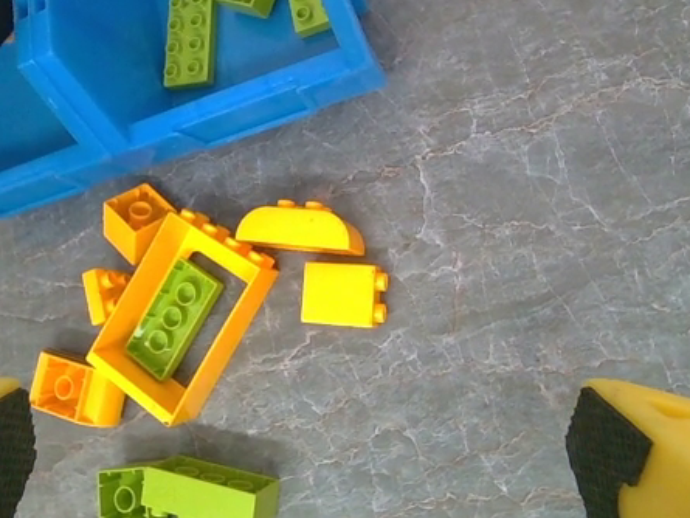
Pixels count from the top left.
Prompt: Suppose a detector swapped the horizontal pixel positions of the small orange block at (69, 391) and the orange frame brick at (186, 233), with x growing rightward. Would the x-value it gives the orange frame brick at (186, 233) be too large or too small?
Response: too small

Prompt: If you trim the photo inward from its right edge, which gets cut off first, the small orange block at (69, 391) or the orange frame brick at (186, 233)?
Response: the orange frame brick

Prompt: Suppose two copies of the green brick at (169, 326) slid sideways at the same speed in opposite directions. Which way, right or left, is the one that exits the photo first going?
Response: left

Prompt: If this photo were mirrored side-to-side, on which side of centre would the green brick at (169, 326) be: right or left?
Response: right

